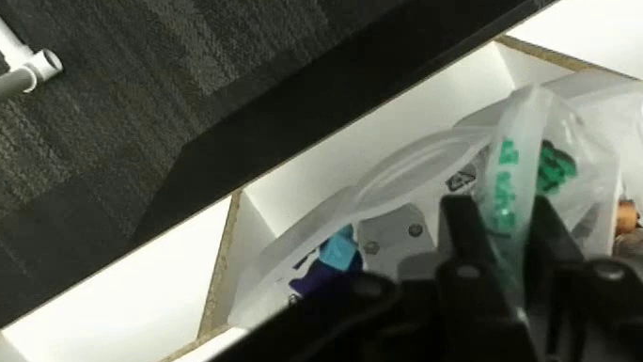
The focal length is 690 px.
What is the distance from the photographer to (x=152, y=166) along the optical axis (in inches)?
49.70

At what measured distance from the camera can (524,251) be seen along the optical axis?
0.155 metres

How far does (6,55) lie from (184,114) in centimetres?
29.1

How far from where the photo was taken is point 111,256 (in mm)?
1314

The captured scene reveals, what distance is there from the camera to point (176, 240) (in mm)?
727

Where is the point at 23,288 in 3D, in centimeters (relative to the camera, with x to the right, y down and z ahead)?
(-55.6, 20.3, 132.7)

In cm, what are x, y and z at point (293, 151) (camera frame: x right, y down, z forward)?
(-2.9, -3.1, 74.5)

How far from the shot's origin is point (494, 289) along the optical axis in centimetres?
11.9

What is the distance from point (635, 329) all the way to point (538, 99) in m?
0.103

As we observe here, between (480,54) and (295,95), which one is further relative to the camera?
(295,95)

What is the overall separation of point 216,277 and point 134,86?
30.03 inches

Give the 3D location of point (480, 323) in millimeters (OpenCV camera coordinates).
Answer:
(24, 21, 100)

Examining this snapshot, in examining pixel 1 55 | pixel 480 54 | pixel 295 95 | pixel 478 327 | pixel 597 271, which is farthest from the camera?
pixel 1 55

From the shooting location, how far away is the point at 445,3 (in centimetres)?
97.6

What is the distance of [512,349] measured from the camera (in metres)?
0.094

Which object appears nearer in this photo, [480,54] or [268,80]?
[480,54]

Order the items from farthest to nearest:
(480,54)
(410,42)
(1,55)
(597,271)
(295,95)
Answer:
(1,55), (295,95), (410,42), (480,54), (597,271)

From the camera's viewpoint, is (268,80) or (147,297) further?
(268,80)

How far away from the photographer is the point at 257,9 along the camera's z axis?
1.193m

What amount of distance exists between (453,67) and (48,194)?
0.858 metres

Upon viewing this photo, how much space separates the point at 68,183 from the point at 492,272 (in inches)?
48.68

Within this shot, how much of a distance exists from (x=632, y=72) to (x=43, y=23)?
3.026ft

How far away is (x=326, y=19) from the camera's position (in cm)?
120.4
